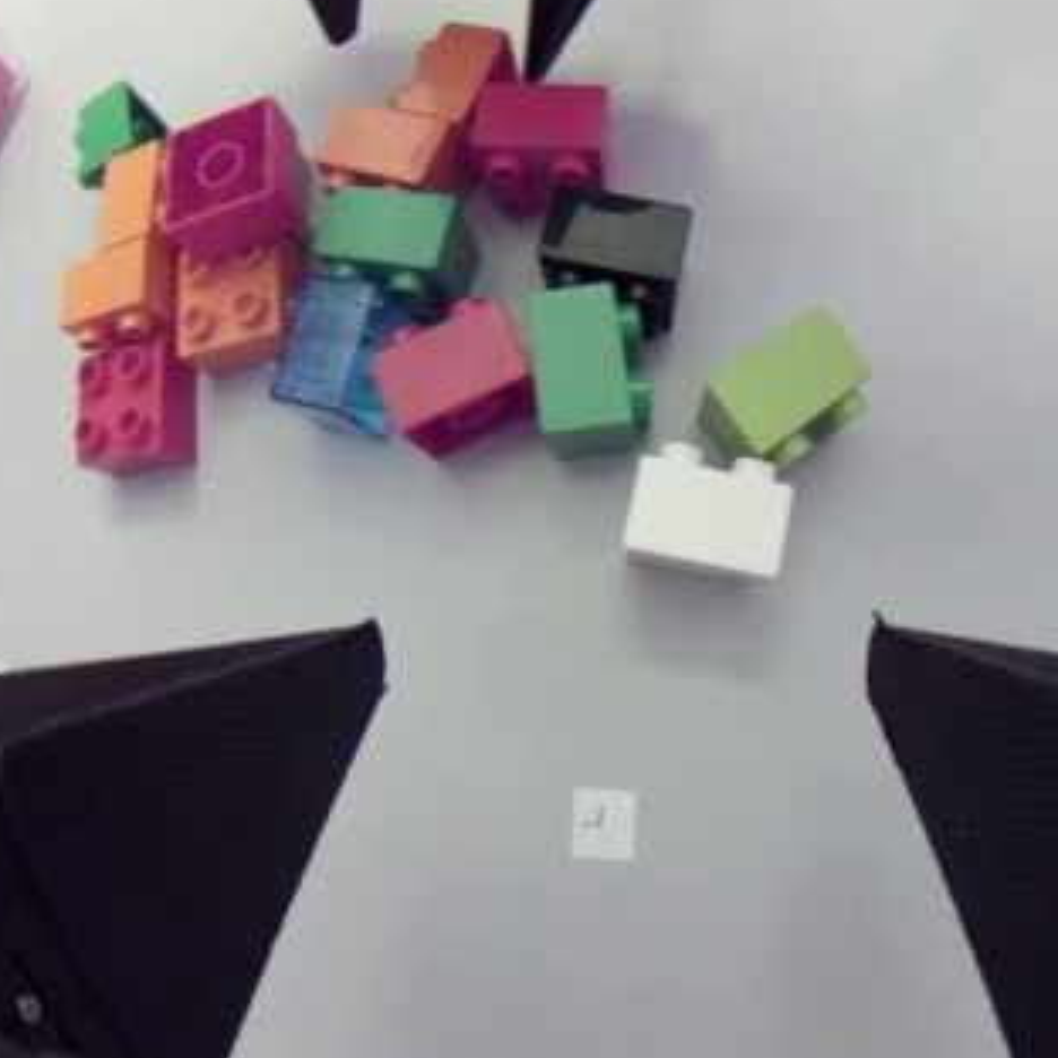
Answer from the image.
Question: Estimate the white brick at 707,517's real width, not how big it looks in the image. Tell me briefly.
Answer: Edge to edge, the white brick at 707,517 spans 2.0 cm.

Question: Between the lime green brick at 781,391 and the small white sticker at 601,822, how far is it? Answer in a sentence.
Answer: The 3D distance between the small white sticker at 601,822 and the lime green brick at 781,391 comes to 11.0 cm.

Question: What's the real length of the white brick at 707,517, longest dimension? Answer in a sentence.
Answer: Measured end to end, the white brick at 707,517 is approximately 3.2 cm.

